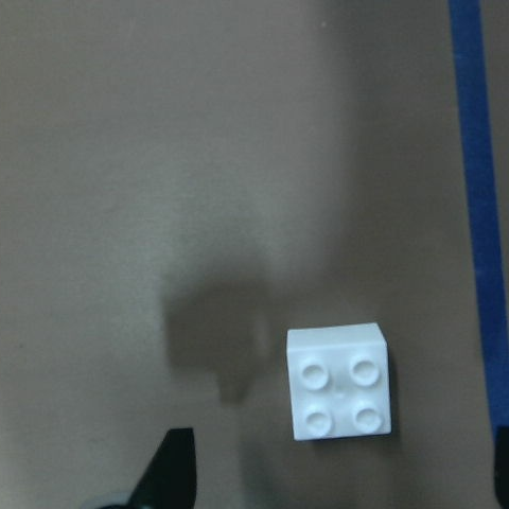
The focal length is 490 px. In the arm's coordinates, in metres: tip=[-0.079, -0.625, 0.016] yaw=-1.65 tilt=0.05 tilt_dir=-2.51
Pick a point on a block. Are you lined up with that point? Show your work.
Block: pixel (338, 365)
Where the gripper would land: (345, 422)
Error right in the image: about -0.002 m
Error up in the image: about 0.020 m
Image right, in the arm's axes = (cos(yaw), sin(yaw)) = (cos(-1.65), sin(-1.65)) = (-0.079, -0.997)
Image up, in the arm's axes = (-sin(yaw), cos(yaw)) = (0.997, -0.079)
Move = error right * image right + error up * image up = -0.002 * (-0.079, -0.997) + 0.020 * (0.997, -0.079) = (0.020, 0.000) m
Target = tip + move = (-0.079, -0.625) + (0.020, 0.000) = (-0.059, -0.625) m
Distance to move = sqrt(0.020^2 + 0.000^2) = 0.02000 m
Lined up (within 0.02 m)? 0.02000 >= 0.02, so no
